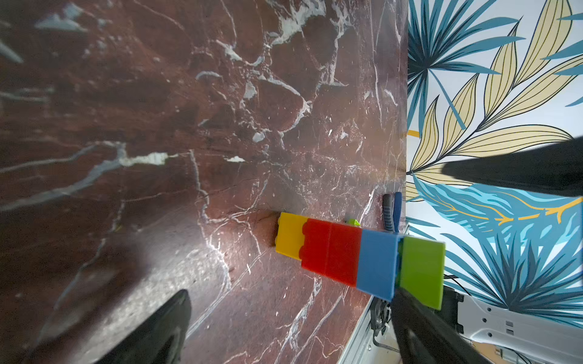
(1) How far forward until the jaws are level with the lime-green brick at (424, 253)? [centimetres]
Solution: 2.1 centimetres
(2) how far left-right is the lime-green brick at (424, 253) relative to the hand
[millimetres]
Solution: right: 73 millimetres
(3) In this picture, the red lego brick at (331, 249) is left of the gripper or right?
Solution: right
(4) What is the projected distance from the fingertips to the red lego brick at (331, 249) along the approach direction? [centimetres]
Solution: 3.7 centimetres
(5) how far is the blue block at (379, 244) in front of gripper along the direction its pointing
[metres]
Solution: 0.025 metres
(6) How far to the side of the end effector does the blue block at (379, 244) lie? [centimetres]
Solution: right: 4.9 centimetres
